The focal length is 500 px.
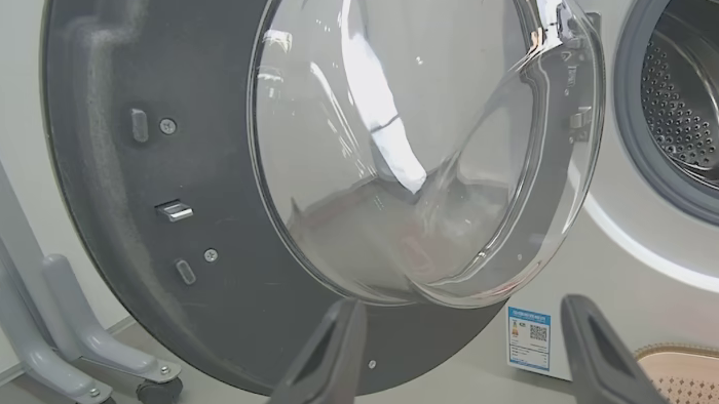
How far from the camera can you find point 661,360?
56.1 cm

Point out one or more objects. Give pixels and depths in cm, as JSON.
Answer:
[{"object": "pale grey stand", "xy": [16, 273], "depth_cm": 84.5}]

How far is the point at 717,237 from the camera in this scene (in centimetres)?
51.9

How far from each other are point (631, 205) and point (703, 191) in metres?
0.080

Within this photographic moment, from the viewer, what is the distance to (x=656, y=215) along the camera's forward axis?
0.551 m

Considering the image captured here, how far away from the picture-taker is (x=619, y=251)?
576mm

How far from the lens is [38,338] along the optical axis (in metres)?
0.762

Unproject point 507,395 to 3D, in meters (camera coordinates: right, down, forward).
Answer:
(0.200, 0.265, 0.644)

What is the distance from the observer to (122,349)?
0.734 meters

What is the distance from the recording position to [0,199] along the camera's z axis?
86.2 cm

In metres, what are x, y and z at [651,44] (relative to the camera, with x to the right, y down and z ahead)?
(0.316, -0.175, 0.518)

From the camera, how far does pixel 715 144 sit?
51.4cm
